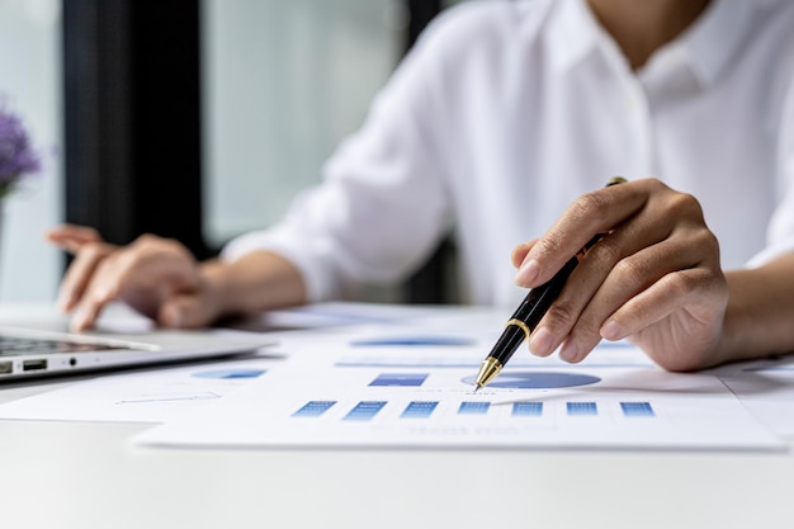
Q1. What's the range from the camera to the white document near (471, 415)? Give it in inches.
A1. 23.4 in.

Q2. Estimate the black pen's real width, not how big it looks in the image. Give it in inches.
A2. 0.4 in.

Q3. Find the distance between the black pen near (530, 313) and the white document near (471, 415). Give it in inches.
A3. 3.5 in.

